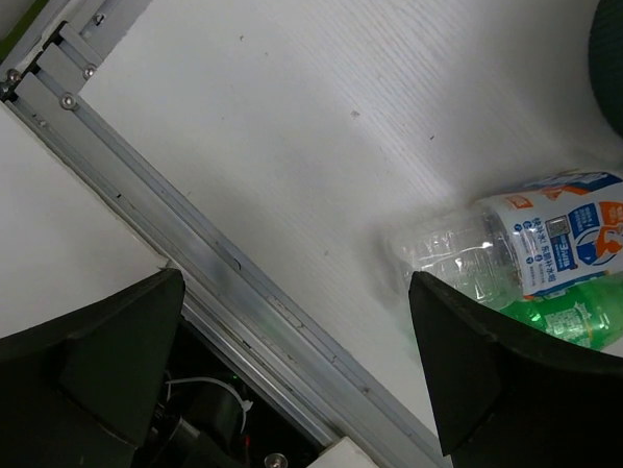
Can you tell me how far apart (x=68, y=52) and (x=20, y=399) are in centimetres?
32.0

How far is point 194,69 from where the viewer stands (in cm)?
28.7

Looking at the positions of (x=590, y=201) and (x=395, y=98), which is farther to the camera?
(x=395, y=98)

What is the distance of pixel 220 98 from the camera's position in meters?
0.29

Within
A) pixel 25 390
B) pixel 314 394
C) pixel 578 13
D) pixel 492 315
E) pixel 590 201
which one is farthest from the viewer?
pixel 314 394

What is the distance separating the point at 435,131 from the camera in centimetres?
28.9

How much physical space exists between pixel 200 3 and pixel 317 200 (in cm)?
15.8

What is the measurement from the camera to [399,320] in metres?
0.32

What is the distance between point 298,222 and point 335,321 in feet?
0.28

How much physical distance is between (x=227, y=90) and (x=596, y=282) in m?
0.28

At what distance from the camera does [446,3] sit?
0.884 ft

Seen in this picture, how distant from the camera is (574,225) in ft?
0.78

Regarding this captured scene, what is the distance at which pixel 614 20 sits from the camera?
24.5cm

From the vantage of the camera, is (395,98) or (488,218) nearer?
(488,218)

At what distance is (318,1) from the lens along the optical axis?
27.3cm

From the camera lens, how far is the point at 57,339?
3.28 inches

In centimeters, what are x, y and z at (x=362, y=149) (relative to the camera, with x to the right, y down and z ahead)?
(3.6, -6.1, 29.4)

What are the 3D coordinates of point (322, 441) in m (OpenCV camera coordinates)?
(0.009, 0.178, 0.349)

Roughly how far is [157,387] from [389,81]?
0.24 m

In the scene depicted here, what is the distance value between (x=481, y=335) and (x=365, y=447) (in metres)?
0.32

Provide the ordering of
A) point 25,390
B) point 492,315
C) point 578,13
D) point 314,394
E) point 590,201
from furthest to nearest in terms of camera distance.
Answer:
1. point 314,394
2. point 578,13
3. point 590,201
4. point 492,315
5. point 25,390

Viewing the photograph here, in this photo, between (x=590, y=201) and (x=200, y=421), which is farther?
(x=200, y=421)

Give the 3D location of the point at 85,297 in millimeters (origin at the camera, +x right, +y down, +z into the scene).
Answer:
(-180, 51, 322)
